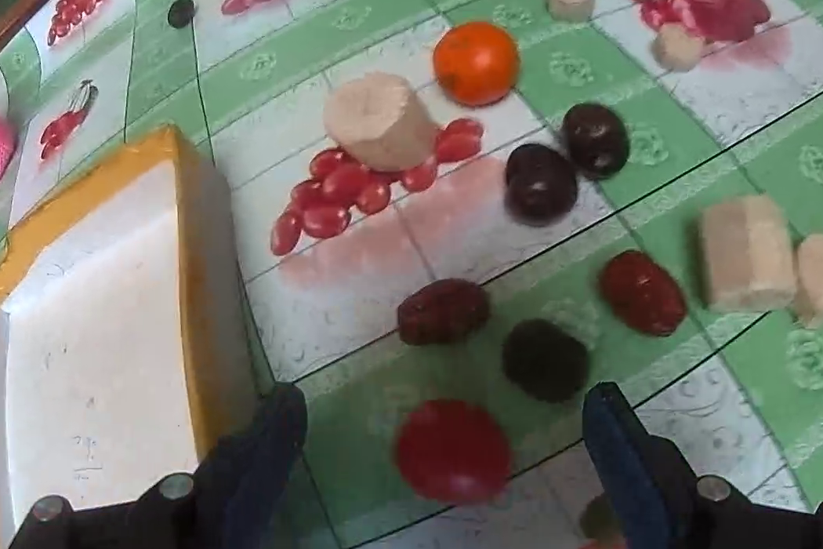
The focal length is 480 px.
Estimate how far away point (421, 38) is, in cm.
22.1
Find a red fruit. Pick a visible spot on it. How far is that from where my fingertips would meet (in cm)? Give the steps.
Where the fingertips would meet: at (441, 388), depth ≈ 13.1 cm
Red fruit: at (451, 449), depth ≈ 11.6 cm
Forward = object depth - fingertip depth = 11.6 - 13.1 = -1.5 cm
Right of the fingertips ≈ 0.3 cm
Down from the fingertips ≈ 1.3 cm
Straight-line distance = √(forward² + right² + down²) = √((-1.5)² + 0.3² + 1.3²) = 2.0 cm
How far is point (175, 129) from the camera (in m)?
0.165
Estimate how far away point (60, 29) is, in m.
0.342
